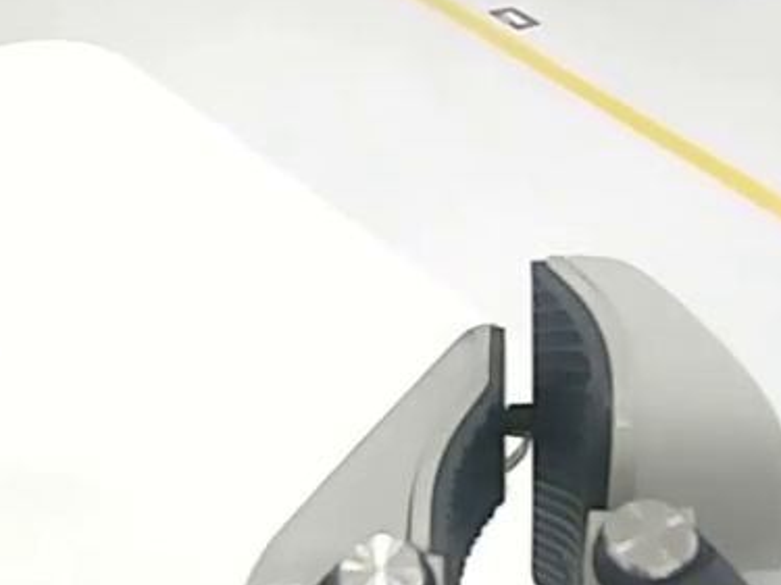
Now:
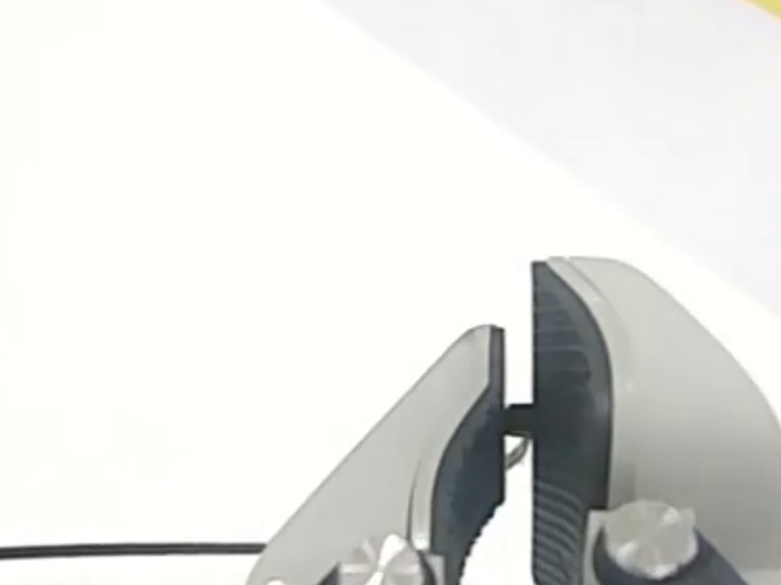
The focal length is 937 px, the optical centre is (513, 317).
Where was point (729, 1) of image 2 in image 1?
[583, 106]
